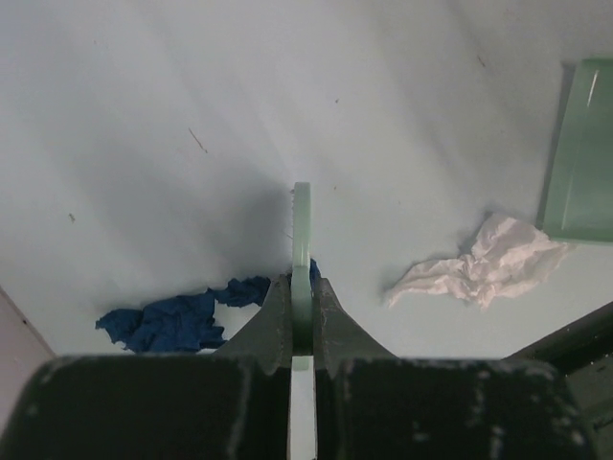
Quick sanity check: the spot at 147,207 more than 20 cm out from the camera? yes
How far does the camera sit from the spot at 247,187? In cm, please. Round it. It's about 32 cm away.
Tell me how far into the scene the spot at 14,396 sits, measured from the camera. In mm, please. It's 367 mm away.
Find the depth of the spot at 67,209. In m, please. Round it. I'd say 0.34 m.
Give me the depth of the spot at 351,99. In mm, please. Maybe 305 mm.
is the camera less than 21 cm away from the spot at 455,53 no
